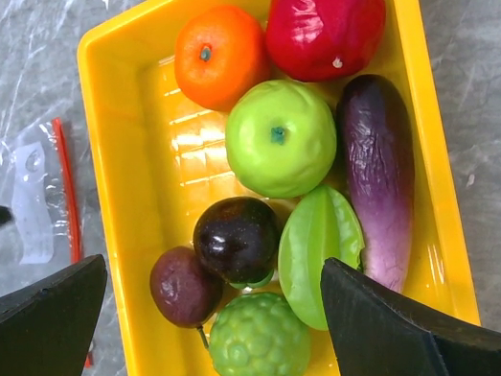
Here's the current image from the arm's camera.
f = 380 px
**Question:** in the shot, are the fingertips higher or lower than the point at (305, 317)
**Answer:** higher

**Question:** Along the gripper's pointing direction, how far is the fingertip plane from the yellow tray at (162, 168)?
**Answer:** 7.0 inches

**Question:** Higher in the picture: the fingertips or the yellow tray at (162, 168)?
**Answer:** the yellow tray at (162, 168)

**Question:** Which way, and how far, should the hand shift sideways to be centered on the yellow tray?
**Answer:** left: 2.1 inches

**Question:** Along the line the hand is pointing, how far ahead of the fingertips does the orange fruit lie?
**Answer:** 6.7 inches

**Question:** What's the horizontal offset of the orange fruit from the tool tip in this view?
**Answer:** right: 0.1 inches

